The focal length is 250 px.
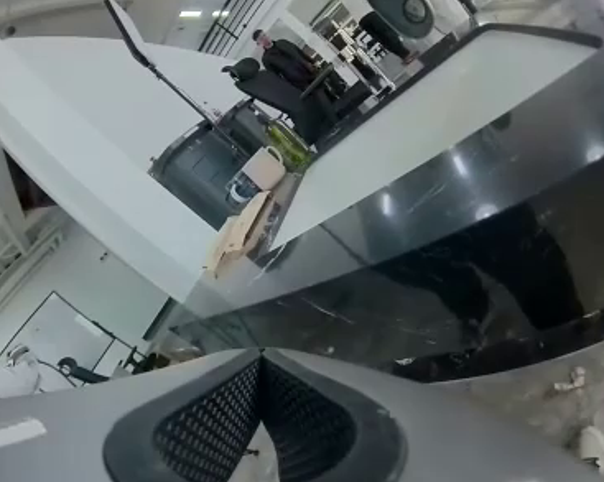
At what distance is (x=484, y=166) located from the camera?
0.139 meters

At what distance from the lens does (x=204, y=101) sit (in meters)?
2.090

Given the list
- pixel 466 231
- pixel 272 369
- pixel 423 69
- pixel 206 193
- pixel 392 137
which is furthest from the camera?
pixel 206 193

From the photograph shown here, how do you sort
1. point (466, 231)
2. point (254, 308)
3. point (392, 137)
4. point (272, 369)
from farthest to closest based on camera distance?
point (392, 137) → point (254, 308) → point (466, 231) → point (272, 369)

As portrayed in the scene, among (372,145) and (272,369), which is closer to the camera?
(272,369)

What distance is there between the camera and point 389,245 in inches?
6.34

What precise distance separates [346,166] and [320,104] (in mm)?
1120

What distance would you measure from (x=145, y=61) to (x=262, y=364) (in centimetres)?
147.5

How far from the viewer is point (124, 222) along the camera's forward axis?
0.789m

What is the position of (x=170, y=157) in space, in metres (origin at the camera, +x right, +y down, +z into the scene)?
(-0.709, -0.461, 1.189)

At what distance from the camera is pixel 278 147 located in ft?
1.918

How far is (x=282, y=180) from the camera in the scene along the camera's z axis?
631mm

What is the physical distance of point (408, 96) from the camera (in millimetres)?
374

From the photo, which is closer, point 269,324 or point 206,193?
point 269,324

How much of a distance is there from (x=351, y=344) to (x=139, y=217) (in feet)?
2.936

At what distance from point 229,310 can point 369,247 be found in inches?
7.25

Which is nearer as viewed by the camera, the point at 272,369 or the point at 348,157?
the point at 272,369

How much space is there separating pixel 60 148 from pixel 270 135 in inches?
33.69

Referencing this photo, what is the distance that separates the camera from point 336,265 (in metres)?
0.191

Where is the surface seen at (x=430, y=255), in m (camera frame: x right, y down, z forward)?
(0.075, 0.009, 0.142)

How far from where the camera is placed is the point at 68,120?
0.696 metres

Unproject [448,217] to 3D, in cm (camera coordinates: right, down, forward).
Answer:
(8.5, -1.3, 13.7)

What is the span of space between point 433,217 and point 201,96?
265.7 cm
